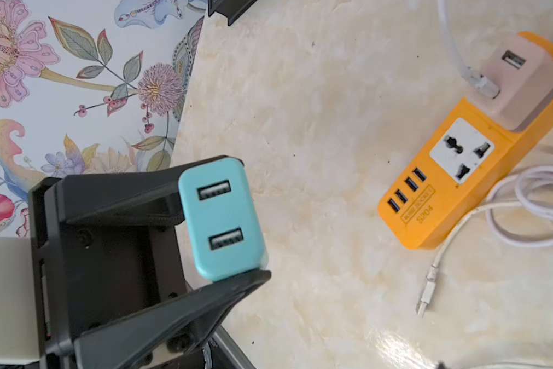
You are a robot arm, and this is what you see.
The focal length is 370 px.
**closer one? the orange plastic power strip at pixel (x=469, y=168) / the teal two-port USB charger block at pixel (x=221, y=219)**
The teal two-port USB charger block.

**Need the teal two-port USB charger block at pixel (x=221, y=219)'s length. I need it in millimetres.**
39 mm.

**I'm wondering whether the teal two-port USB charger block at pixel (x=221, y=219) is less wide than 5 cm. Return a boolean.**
True

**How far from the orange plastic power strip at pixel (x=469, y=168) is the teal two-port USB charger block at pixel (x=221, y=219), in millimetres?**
203 mm.

